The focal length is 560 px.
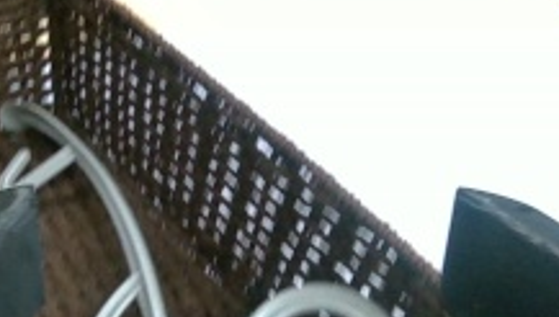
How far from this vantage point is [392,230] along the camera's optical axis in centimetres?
20.9

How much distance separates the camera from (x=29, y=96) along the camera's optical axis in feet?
1.134

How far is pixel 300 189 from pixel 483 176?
259mm

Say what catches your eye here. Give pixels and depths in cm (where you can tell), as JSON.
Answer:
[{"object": "hanger", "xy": [145, 269]}, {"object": "wicker wall", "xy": [233, 179], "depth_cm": 26.1}]

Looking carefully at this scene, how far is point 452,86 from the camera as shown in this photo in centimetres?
53.2

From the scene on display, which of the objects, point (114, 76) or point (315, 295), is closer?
point (315, 295)

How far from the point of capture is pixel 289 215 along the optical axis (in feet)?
0.794

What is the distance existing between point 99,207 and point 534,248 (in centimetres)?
27.5

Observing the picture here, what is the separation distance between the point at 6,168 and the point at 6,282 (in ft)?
0.909

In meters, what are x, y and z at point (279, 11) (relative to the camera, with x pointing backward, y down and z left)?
(-0.562, -0.143, 0.002)

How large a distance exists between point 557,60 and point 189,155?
18.38 inches

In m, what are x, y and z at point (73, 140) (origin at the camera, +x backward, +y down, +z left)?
(-0.335, -0.011, 0.128)

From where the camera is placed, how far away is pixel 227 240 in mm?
282

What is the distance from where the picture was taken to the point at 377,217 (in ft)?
0.696

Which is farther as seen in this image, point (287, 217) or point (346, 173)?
point (346, 173)

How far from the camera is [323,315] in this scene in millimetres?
245

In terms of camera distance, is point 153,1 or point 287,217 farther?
point 153,1

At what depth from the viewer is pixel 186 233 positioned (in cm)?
30.8
